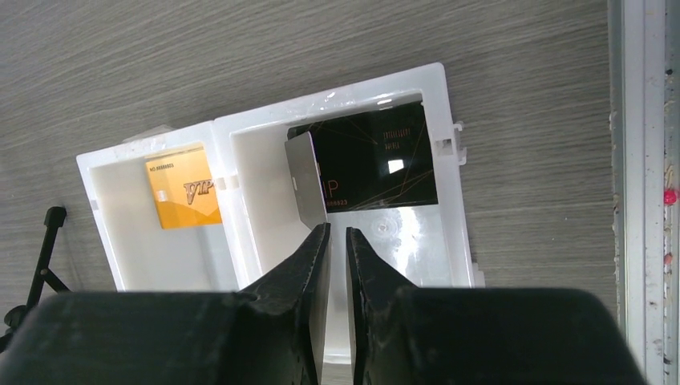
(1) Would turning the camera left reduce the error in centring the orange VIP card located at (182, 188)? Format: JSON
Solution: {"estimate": "yes"}
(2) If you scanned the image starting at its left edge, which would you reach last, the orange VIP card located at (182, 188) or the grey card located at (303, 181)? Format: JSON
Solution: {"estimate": "the grey card"}
